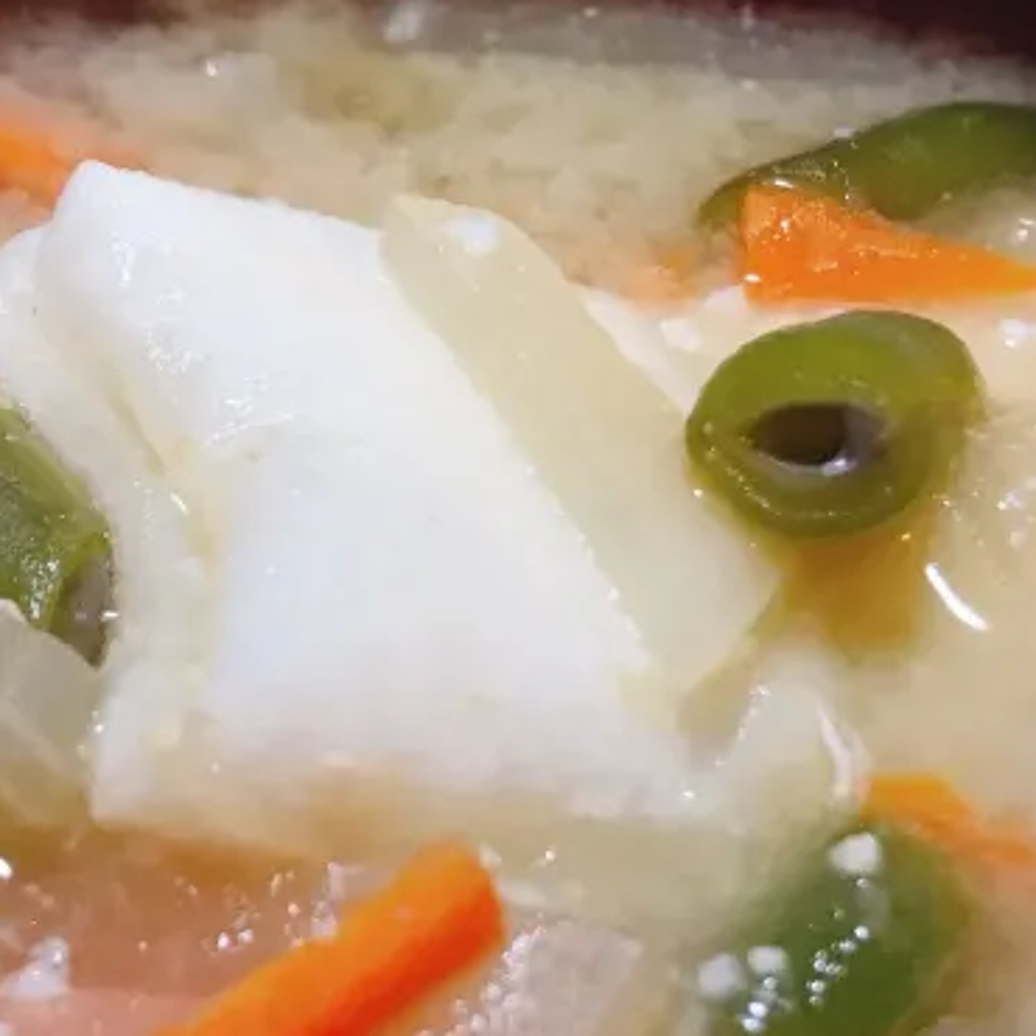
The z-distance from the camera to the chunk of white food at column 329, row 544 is 136 mm.
